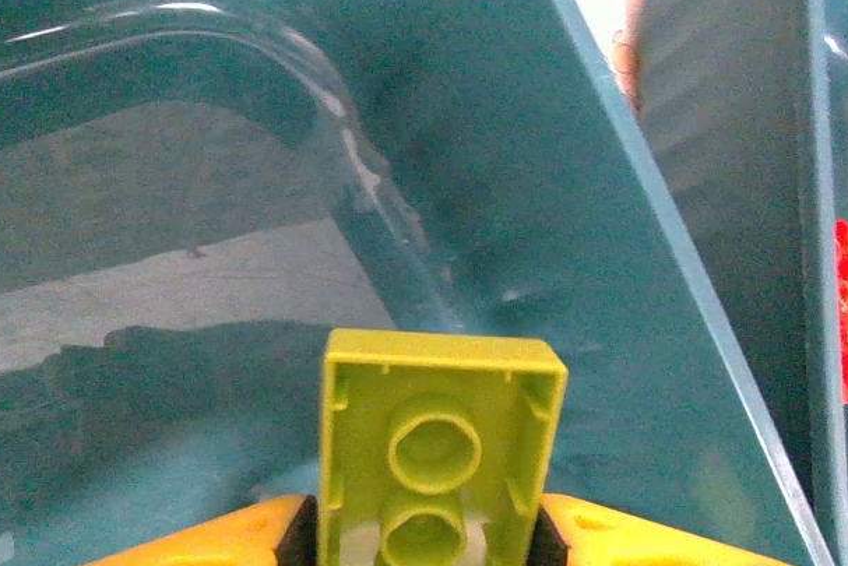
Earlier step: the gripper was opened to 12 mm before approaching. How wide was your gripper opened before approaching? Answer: 12 mm
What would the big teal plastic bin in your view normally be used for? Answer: It is normally used for storing or carrying loose items.
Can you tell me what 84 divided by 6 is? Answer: 14
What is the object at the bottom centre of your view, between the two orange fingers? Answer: A yellow-green toy building brick
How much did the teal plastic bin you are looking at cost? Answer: I can't tell what the bin cost from a photo.
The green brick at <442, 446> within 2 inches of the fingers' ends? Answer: yes
